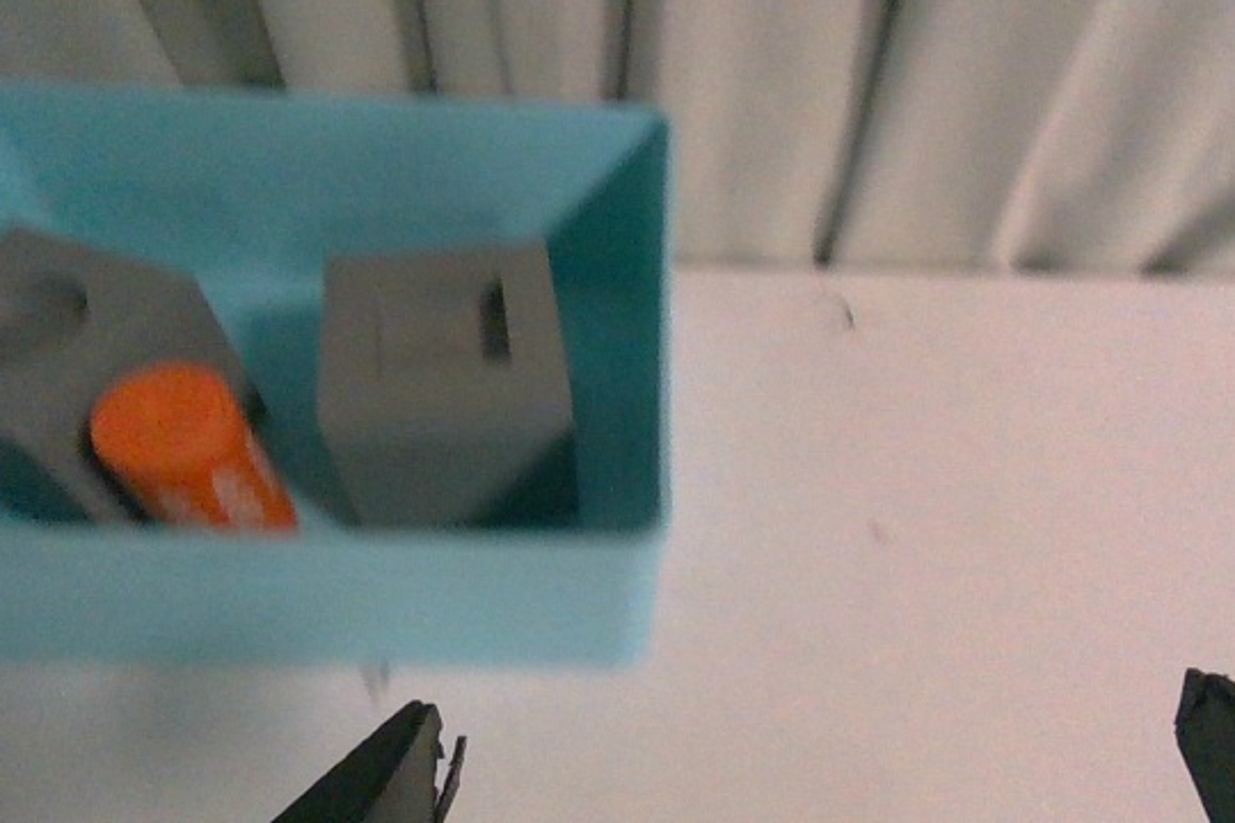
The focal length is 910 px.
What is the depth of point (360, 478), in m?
0.351
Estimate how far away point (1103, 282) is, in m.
0.537
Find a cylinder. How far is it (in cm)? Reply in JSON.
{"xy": [184, 456], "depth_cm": 31.5}
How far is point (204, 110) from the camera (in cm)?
39.7
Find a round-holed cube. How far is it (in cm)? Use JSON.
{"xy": [46, 366], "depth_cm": 33.5}
